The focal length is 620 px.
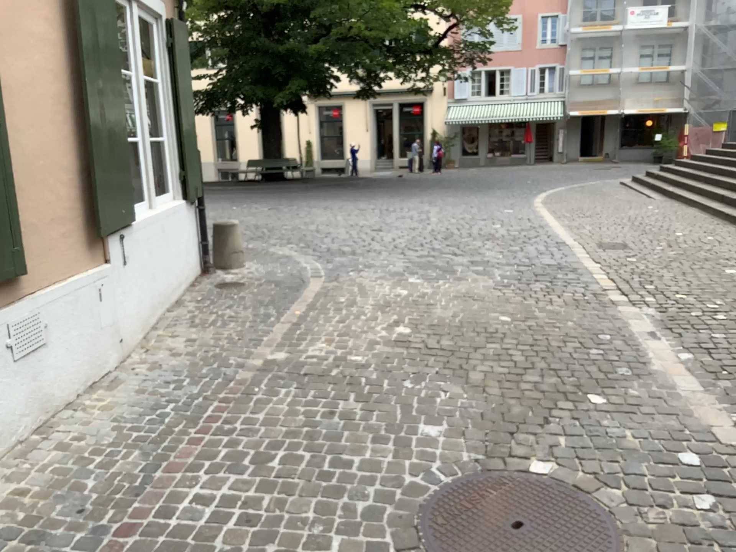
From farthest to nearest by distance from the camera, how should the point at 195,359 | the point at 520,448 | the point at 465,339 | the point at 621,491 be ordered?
the point at 465,339
the point at 195,359
the point at 520,448
the point at 621,491

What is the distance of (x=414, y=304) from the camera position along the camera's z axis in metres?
4.97

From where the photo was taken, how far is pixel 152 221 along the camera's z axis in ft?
15.6

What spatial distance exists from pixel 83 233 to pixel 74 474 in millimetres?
1422

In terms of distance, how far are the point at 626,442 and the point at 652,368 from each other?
3.40 feet

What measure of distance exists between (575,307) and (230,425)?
2.93 metres

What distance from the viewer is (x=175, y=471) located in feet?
8.79

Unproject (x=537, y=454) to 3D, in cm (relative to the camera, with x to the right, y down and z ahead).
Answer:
(78, 79, 275)

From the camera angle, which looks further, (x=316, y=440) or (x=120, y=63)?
(x=120, y=63)

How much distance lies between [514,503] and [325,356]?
71.0 inches

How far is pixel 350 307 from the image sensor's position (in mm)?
4934

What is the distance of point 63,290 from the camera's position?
3248 mm

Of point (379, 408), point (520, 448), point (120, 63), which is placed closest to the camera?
point (520, 448)

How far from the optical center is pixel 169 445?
114 inches

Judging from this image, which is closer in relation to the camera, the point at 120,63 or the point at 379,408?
the point at 379,408

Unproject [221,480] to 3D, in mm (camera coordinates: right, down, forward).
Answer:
(-594, 862, 2609)

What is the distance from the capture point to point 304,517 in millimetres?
2346

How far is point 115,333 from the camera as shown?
3877mm

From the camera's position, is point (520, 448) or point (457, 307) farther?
point (457, 307)

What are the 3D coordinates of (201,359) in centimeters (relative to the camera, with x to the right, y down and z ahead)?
(-101, 52, 389)

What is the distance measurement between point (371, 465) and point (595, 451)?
3.31ft

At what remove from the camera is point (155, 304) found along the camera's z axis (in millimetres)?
4645

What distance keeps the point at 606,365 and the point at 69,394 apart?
308 cm
